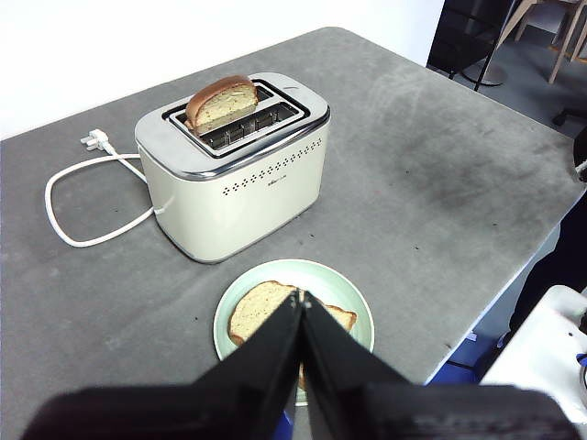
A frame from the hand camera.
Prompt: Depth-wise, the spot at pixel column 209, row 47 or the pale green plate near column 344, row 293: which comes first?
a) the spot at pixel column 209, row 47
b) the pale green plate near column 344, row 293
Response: b

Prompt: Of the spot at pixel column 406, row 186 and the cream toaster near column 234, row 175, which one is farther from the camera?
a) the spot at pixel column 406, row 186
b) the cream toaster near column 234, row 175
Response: a

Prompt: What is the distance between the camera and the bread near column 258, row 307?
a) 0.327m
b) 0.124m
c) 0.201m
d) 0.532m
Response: d

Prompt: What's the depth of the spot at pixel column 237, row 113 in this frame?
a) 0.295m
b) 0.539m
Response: b

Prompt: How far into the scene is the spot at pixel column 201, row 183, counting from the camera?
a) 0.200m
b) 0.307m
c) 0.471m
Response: c

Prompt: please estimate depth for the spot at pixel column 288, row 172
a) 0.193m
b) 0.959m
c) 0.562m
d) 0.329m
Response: c

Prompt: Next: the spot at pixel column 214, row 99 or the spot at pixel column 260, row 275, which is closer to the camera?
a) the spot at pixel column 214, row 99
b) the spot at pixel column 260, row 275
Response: a

